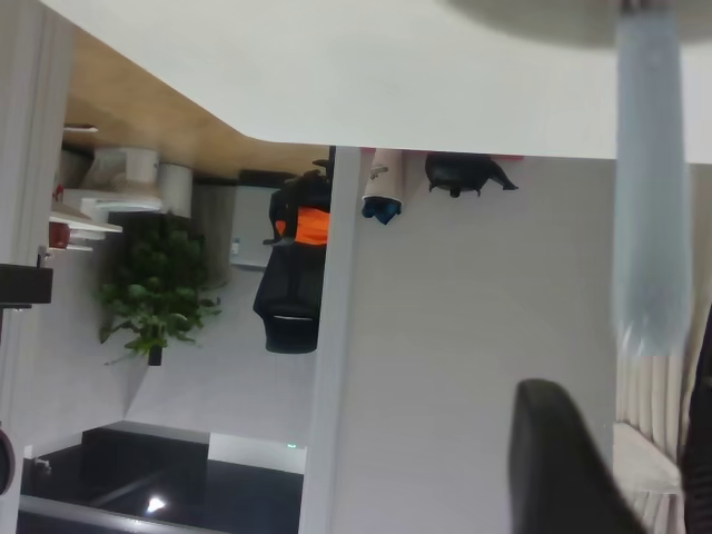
<question>distance from camera to the point at column 171, row 473? A rough figure will do. Tell me briefly.</question>
<answer>Maybe 6.2 meters.</answer>
<question>Distance, the point at column 171, row 473 to the point at column 134, row 209? A rough figure will do. Tell me briefly.</question>
<answer>The distance is about 2.4 meters.</answer>
<question>Checking: how far is the point at column 414, row 282 from my camera right now? A rough figure will do. Tell me briefly.</question>
<answer>1.6 meters.</answer>
<question>The point at column 387, row 332 and the point at column 134, row 209: which of them is farther from the lens? Tell me briefly.</question>
<answer>The point at column 134, row 209 sits farther back.</answer>
<question>How far apart are the point at column 101, row 142 and the point at column 414, row 282 in real space, point to point? A rough figure will do. Tell me briefly.</question>
<answer>They're about 4.6 meters apart.</answer>
